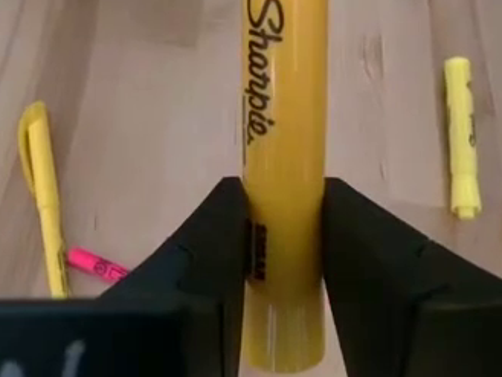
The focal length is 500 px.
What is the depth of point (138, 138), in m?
0.299
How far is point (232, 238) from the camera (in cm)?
7.6
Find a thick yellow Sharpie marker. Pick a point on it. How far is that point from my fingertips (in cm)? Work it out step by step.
Where the fingertips would meet: pixel (286, 205), depth ≈ 11.0 cm
Thick yellow Sharpie marker: pixel (286, 38), depth ≈ 9.1 cm
Forward = object depth − fingertip depth = 9.1 − 11.0 = -1.9 cm
Right of the fingertips ≈ -0.2 cm
Down from the fingertips ≈ -3.4 cm
Total distance = √(forward² + right² + down²) = √((-1.9)² + (-0.2)² + (-3.4)²) = 3.9 cm
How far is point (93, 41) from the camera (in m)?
0.320
